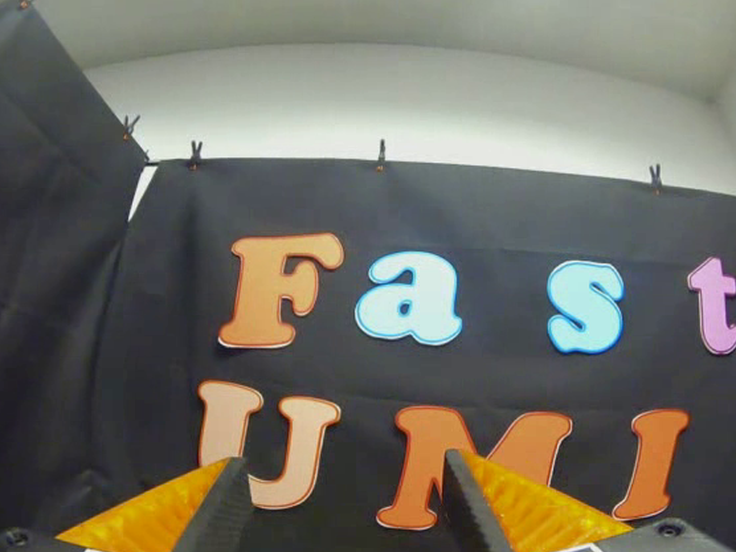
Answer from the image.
Identify the one closer to the camera: the surface at (258, 37) or the surface at (273, 474).
Answer:
The surface at (273, 474)
Estimate how far from the lens the surface at (279, 355) is.
Answer:
90.6 centimetres
Quick one: depth of the surface at (514, 330)?
Answer:
85.7 centimetres
What's the z-distance of the surface at (113, 9) from the camera?
Answer:
177.4 centimetres
Please report the distance between the lens and the surface at (299, 50).
Answer:
223.5 centimetres
I want to know how far the surface at (583, 220) is from the camera.
Answer:
95.6 centimetres
